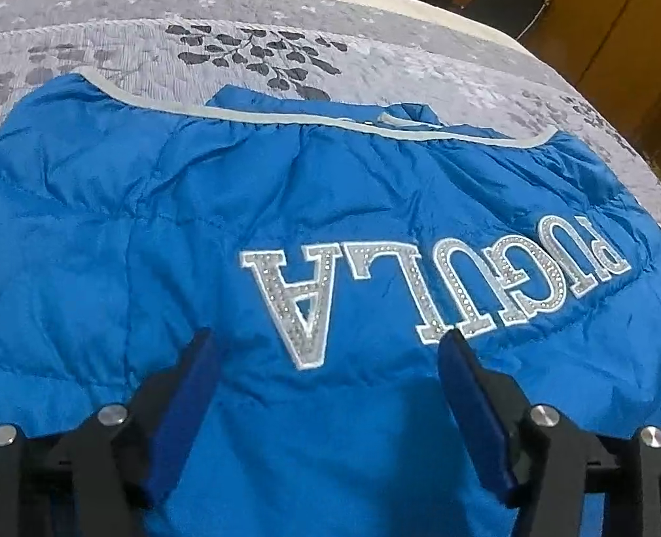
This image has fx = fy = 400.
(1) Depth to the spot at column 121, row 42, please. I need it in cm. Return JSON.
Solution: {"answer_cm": 28.0}
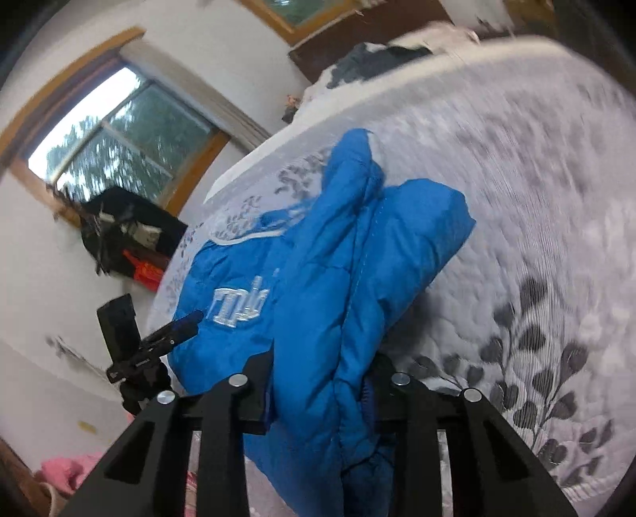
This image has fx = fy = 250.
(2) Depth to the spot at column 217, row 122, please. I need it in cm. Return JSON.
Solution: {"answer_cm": 184.5}
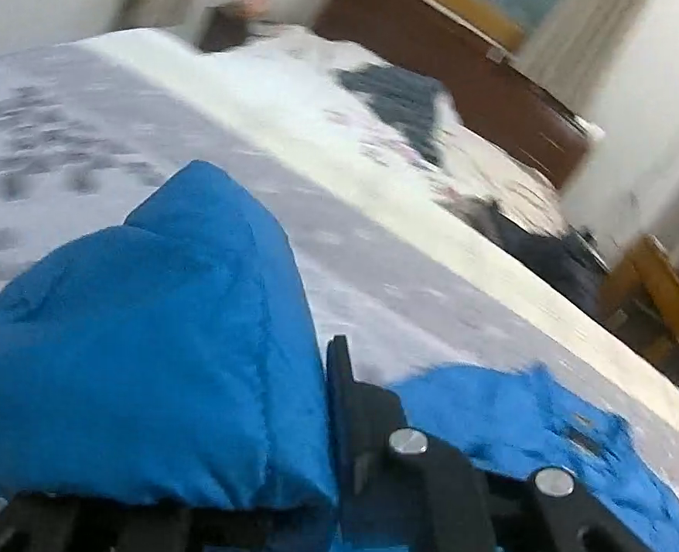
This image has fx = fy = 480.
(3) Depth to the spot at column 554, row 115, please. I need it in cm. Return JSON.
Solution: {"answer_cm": 249.4}
